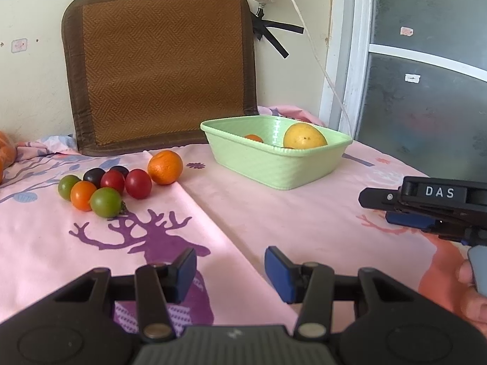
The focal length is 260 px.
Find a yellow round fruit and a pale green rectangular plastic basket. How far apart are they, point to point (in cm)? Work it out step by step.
Yellow round fruit: at (301, 136), depth: about 32.6 cm
Pale green rectangular plastic basket: at (279, 168), depth: about 27.7 cm
Offset in the image plane: about 5.9 cm
Depth offset = 32.6 - 27.7 = 4.9 cm
Distance = sqrt(offset in the image plane^2 + depth offset^2) = sqrt(5.9^2 + 4.9^2) = 7.7 cm
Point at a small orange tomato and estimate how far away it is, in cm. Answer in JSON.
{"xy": [80, 193], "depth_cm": 21.8}
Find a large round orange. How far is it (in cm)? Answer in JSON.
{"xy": [166, 164], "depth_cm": 27.6}
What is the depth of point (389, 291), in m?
0.08
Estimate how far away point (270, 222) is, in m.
0.24
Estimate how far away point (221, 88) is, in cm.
52.0
